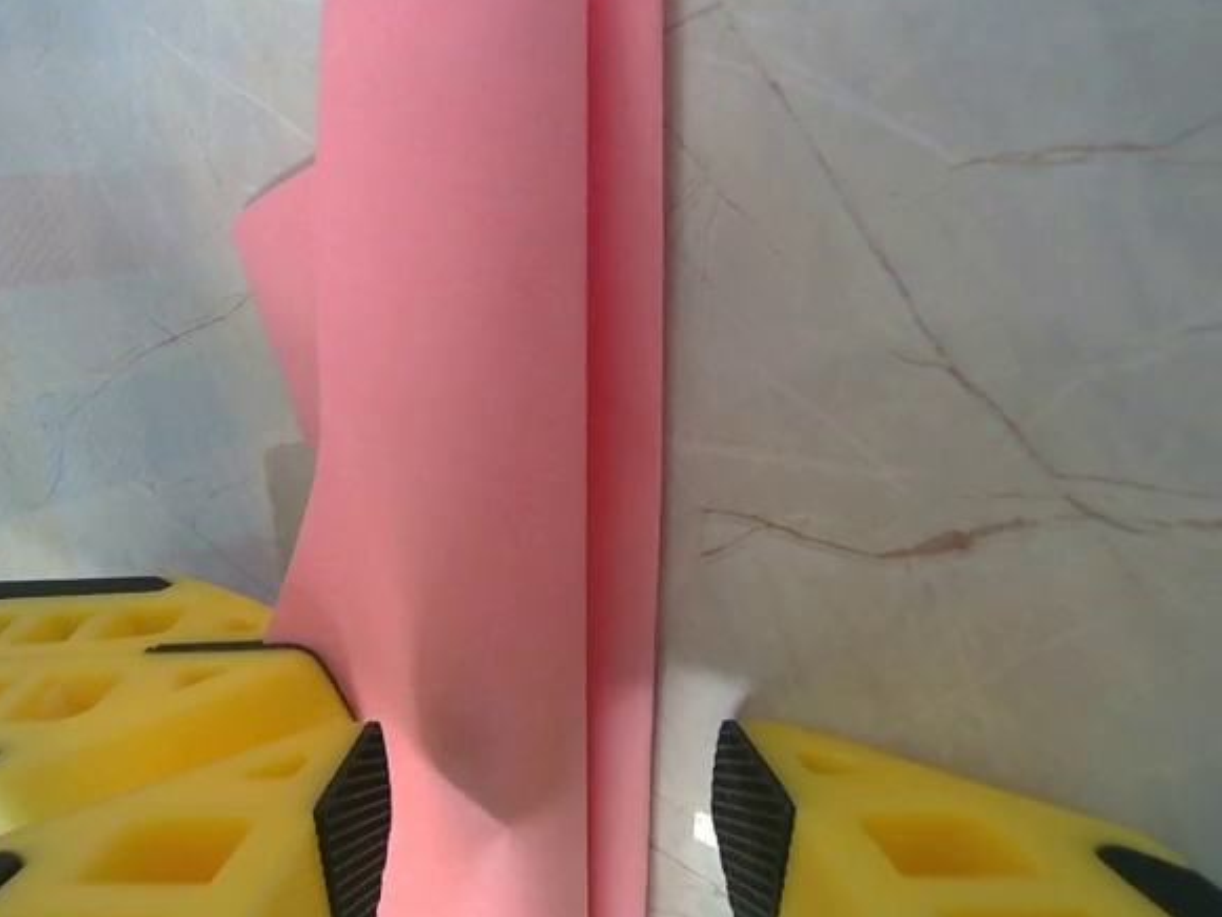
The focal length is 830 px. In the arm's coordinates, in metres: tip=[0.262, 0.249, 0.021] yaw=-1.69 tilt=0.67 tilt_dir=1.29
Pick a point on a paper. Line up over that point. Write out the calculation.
Paper: at (457, 270)
Spot straight below the gripper: (579, 737)
Error right in the image ~ -0.015 m
Error up in the image ~ 0.053 m
Image right, in the arm's axes = (cos(yaw), sin(yaw)) = (cos(-1.69), sin(-1.69)) = (-0.119, -0.993)
Image up, in the arm's axes = (-sin(yaw), cos(yaw)) = (0.993, -0.119)
Move = error right * image right + error up * image up = -0.015 * (-0.119, -0.993) + 0.053 * (0.993, -0.119) = (0.054, 0.009) m
Goal = tip + move = (0.262, 0.249) + (0.054, 0.009) = (0.316, 0.258) m
Length of the move = sqrt(0.054**2 + 0.009**2) = 0.055 m
Lined up to begin with (within 0.02 m)? 0.055 >= 0.02, so no
